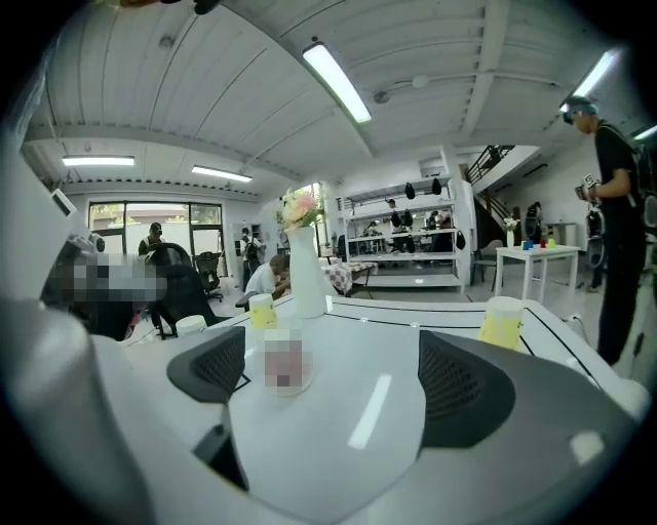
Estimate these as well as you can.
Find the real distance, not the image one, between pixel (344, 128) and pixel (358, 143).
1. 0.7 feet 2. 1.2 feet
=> 2.
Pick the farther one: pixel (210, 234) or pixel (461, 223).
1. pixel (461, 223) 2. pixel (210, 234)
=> 2.
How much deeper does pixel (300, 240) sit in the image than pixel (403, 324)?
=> 0.3 feet
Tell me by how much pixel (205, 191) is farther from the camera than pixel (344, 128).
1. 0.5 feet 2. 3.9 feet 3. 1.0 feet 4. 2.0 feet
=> 2.
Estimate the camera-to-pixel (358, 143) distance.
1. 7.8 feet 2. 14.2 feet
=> 1.
